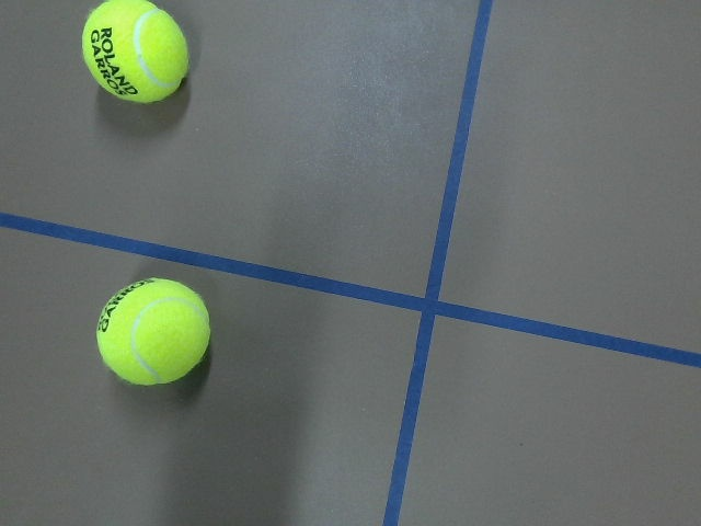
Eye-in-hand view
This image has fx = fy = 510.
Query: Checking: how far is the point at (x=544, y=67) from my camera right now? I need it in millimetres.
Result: approx. 399 millimetres
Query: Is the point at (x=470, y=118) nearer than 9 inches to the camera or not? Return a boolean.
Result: false
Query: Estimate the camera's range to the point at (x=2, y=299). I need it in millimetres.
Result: approx. 365 millimetres
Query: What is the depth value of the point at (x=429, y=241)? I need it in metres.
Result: approx. 0.380 metres
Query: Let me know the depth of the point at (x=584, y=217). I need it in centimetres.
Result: approx. 38.5 centimetres
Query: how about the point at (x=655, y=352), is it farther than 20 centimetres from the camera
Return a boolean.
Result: true
